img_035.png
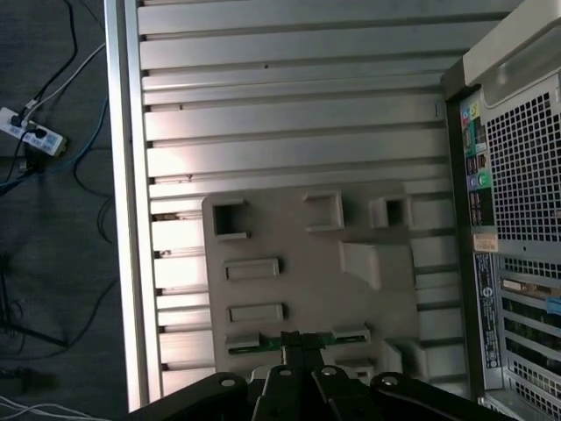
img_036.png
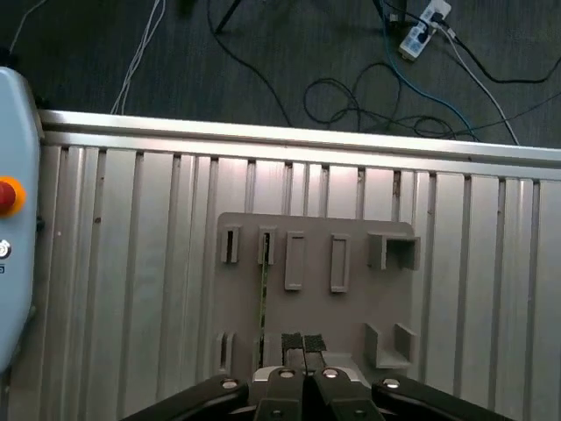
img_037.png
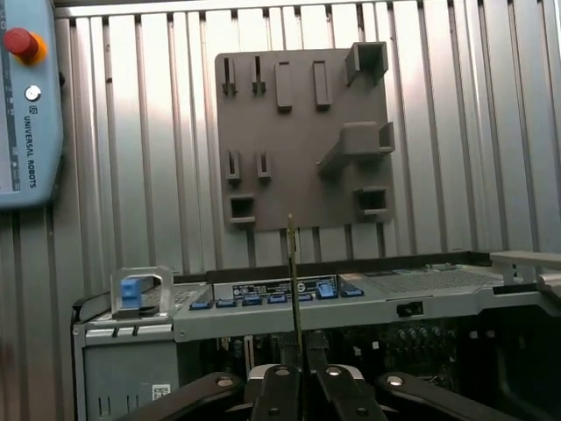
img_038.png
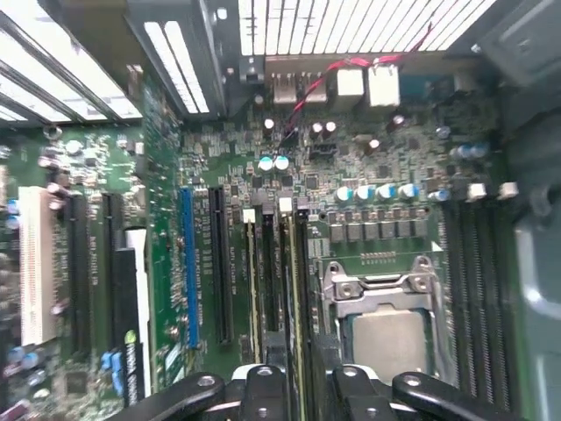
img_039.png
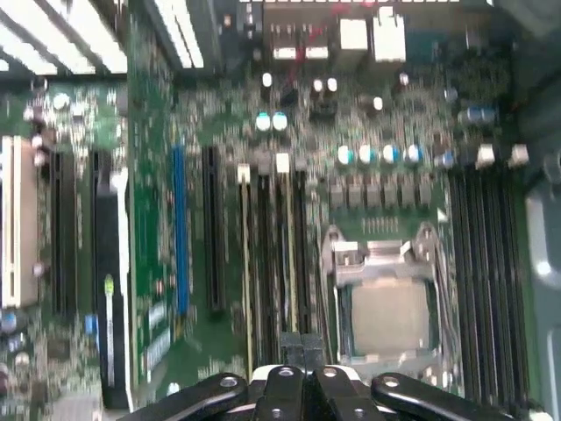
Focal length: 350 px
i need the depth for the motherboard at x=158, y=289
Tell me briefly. It's 148 mm away.
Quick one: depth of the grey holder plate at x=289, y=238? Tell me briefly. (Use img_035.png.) Estimated at 367 mm.
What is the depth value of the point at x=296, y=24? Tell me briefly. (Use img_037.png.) It's about 438 mm away.
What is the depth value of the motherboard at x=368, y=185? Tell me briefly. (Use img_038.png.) Somewhere near 216 mm.
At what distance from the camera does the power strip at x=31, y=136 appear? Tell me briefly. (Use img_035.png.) The camera is 1160 mm from the power strip at x=31, y=136.
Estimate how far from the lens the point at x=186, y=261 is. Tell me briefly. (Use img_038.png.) Looks like 195 mm.
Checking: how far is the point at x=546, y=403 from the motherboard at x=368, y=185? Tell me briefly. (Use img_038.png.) Just about 168 mm.
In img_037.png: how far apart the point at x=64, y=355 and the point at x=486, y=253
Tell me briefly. Estimated: 494 mm.
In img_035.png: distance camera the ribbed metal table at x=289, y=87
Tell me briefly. About 381 mm.
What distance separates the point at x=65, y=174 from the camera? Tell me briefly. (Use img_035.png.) Depth: 1197 mm.
